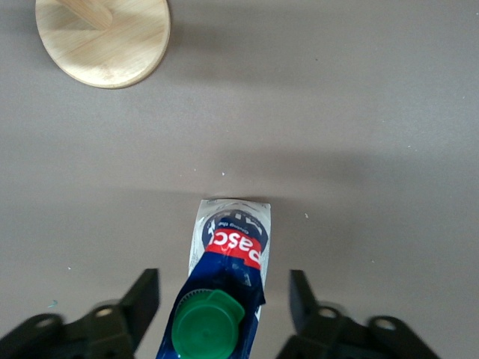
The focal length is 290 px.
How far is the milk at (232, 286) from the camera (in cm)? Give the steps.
Real span ≈ 3.9 cm
Edge pixels: (189, 274), (264, 296)
Span in pixels = √((264 - 189)² + (296 - 274)²) = 78 px
Depth = focal length · real span / span in pixels = 290 · 3.9 / 78 = 14.5 cm
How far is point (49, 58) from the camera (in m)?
0.29
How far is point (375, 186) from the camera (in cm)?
31.5
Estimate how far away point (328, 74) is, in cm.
29.4
